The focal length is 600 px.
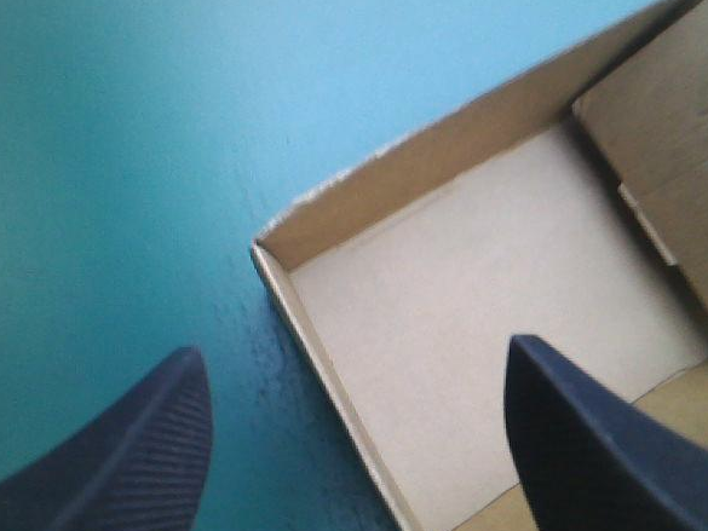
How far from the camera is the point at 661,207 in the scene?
1.210 feet

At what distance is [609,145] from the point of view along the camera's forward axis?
1.266 feet

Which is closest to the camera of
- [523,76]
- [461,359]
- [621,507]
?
[621,507]

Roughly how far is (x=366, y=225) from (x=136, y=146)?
6.62 inches

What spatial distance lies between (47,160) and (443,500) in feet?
1.11

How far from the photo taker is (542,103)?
0.36 m

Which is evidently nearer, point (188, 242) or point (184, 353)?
point (184, 353)

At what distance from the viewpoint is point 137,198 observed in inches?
15.83

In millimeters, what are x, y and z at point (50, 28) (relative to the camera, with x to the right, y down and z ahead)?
(-217, -170, 422)

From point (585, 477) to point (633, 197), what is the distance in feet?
1.12

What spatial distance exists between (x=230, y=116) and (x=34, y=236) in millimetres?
151

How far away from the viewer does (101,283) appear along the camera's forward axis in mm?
390

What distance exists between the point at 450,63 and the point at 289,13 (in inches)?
4.89

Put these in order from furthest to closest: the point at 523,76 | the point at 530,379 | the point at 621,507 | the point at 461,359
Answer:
1. the point at 461,359
2. the point at 523,76
3. the point at 530,379
4. the point at 621,507

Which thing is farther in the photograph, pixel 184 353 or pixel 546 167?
pixel 546 167

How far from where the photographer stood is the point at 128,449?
8.3cm

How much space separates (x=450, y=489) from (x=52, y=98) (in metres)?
0.37

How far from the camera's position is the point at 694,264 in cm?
36.4

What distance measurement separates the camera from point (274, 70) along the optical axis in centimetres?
42.4

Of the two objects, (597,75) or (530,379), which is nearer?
(530,379)

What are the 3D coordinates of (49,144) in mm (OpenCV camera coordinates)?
(-208, -83, 406)

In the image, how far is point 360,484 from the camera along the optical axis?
1.227ft

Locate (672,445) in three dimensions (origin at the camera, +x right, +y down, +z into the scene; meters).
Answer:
(0.041, 0.023, 0.080)
